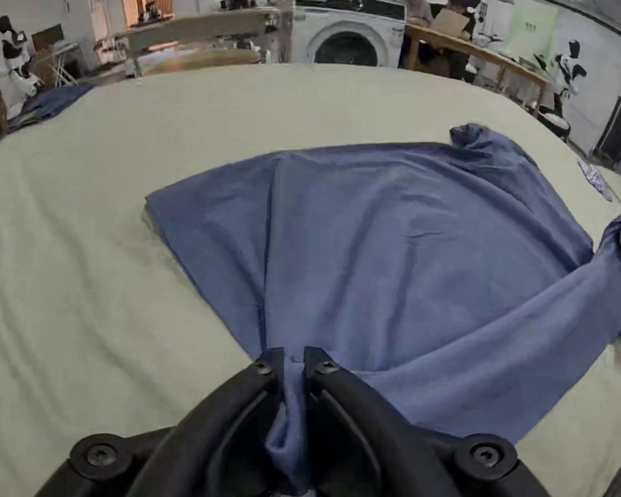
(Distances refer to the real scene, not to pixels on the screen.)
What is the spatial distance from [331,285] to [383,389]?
92 mm

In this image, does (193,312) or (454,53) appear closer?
(193,312)

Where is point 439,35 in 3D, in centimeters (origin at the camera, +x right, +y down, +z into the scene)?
(74.1, -113.7, 99.8)

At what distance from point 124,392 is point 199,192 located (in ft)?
0.634

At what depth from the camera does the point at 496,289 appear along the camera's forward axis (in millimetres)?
211

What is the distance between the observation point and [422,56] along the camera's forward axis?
1.594m

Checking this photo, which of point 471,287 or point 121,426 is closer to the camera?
point 121,426

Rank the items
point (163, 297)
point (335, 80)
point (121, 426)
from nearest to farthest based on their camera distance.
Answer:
1. point (121, 426)
2. point (163, 297)
3. point (335, 80)

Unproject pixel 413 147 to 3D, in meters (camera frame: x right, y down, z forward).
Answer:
(0.148, -0.140, 0.335)

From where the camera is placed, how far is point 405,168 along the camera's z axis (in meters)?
0.306

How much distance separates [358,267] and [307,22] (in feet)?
4.136

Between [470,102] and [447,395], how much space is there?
2.831 ft

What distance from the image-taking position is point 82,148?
11.89 inches

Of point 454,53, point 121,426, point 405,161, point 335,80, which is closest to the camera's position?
point 121,426

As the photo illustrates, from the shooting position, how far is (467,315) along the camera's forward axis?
0.636 ft

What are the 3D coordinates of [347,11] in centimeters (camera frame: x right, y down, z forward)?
(20.1, -110.0, 87.9)

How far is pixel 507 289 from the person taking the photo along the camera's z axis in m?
0.212

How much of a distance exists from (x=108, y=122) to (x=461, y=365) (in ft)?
2.048

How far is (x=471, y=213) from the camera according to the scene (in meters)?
0.273

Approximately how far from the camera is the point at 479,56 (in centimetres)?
110.4

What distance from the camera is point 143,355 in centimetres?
14.7

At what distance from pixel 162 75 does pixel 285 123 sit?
57.6cm
